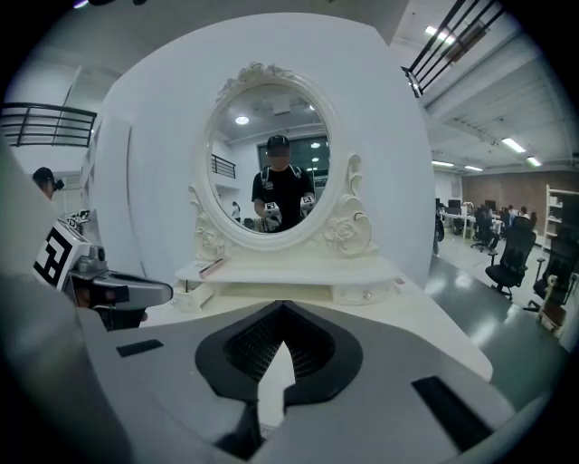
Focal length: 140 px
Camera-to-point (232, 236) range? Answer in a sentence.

Point (232, 236) sits about 469 mm away.

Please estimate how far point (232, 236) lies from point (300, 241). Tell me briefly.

roughly 244 mm

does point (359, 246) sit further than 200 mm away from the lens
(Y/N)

Y

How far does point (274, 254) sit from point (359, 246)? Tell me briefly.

Somewhere around 281 mm.

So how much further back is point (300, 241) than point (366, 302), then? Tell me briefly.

About 121 mm further away.

